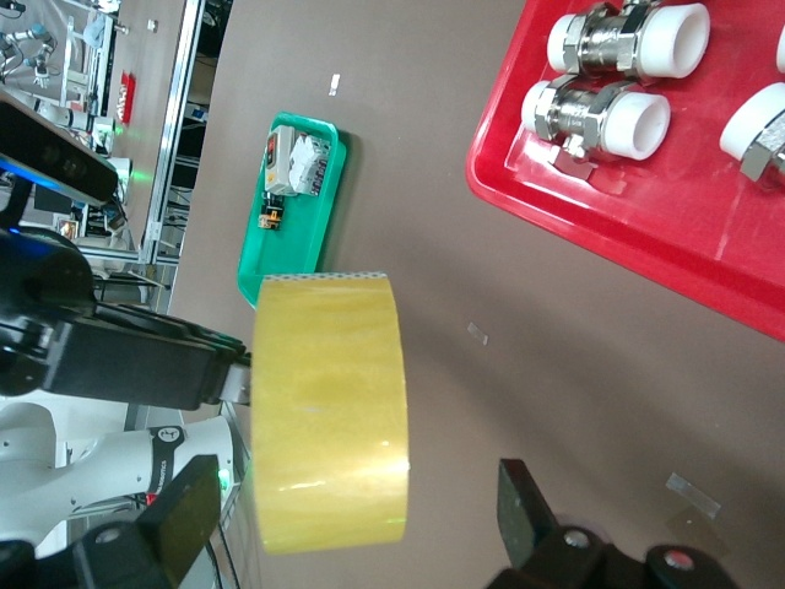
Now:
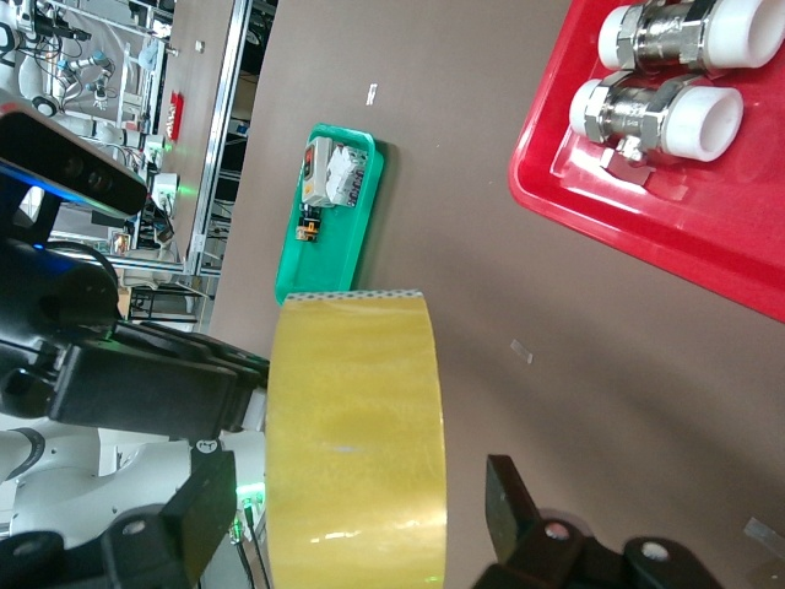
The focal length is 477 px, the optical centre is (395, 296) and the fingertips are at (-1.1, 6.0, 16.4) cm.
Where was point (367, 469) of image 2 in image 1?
[340, 424]
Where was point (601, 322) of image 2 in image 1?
[550, 305]
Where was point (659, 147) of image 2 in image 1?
[599, 146]
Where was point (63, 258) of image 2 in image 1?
[39, 242]
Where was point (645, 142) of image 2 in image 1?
[587, 141]
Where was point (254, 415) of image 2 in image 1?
[232, 387]
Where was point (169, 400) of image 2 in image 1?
[154, 373]
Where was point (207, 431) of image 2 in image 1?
[189, 402]
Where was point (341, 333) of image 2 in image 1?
[316, 308]
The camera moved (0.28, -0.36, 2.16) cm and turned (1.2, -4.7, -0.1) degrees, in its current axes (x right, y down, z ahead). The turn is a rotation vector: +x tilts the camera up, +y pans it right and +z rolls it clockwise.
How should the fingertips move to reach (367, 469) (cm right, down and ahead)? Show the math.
Match in image 1: (340, 424)
Lens distortion: small
With the camera's turn undone = (340, 424) rotated by (-1.2, 4.7, 0.1) degrees = (379, 434)
Shift in y = 434 - 469 = -35 px
Pixels from centre = 434 - 296 = 138 px
Depth = (focal length * move down - pixels from centre * move ahead) / shift = (477 * (-0.36) - 138 * 2.16) / (-35) = (-171.72 - 298.08) / (-35) = -469.8 / (-35) = 13.4 cm
Right of the camera = (x - centre x) * depth / focal length = (367 - 395) * 13.4 / 477 = -0.8 cm
Down from the camera = (y - centre y) * depth / focal length = (469 - 296) * 13.4 / 477 = 4.9 cm
From the fingertips = (right, down, depth) - fingertips = (-0.8, 4.9, 13.4) - (-1.1, 6.0, 16.4) = (0.3, -1.1, -3.0) cm
Between the fingers? maybe
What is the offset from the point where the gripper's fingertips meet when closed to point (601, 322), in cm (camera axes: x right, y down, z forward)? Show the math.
Match in image 1: (550, 305)
Lens distortion: small
With the camera's turn undone = (550, 305) rotated by (-1.2, 4.7, 0.1) degrees = (595, 316)
Shift in x = 595 - 601 = -6 px, too small to triangulate
Depth by eye: about 36.1 cm
Right of the camera = (x - centre x) * depth / focal length = (601 - 395) * 36.1 / 477 = 15.6 cm
Down from the camera = (y - centre y) * depth / focal length = (322 - 296) * 36.1 / 477 = 2.0 cm
From the fingertips = (right, down, depth) - fingertips = (15.6, 2.0, 36.1) - (-1.1, 6.0, 16.4) = (16.7, -4.0, 19.7) cm
Between the fingers? no
